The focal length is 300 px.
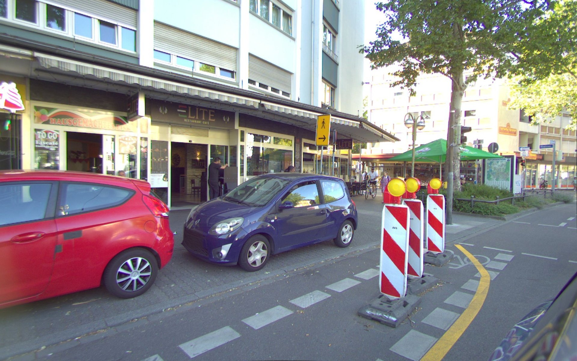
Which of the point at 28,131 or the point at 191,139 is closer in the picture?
the point at 28,131

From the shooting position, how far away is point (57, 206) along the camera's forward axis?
10.2 ft

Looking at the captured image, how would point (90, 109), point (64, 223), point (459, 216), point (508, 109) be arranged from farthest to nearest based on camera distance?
point (508, 109) > point (459, 216) > point (90, 109) > point (64, 223)

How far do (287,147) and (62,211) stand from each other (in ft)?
35.5

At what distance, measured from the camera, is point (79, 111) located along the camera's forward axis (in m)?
7.92

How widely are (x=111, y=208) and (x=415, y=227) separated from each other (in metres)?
7.59

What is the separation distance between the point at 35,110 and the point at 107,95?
168 cm

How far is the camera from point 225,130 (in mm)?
11628

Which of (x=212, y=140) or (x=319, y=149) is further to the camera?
(x=319, y=149)

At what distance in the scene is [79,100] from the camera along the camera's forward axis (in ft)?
25.9

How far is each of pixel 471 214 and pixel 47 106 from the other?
13518mm

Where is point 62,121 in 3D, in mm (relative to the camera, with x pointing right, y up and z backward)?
(-5743, 1363, -7693)

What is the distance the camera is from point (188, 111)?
9864 mm

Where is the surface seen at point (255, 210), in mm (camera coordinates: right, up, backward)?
(-450, -499, -4664)

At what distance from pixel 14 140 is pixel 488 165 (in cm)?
1963

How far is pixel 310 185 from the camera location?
6021 millimetres

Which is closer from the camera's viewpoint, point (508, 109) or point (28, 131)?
point (28, 131)

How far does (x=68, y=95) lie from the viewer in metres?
7.76

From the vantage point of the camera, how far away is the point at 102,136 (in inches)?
325

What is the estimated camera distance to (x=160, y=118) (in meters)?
9.28

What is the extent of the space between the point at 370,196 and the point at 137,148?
13327mm

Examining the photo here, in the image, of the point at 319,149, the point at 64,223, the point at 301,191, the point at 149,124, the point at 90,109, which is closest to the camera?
the point at 64,223

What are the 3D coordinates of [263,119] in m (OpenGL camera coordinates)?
(-0.89, 2.26, -12.27)
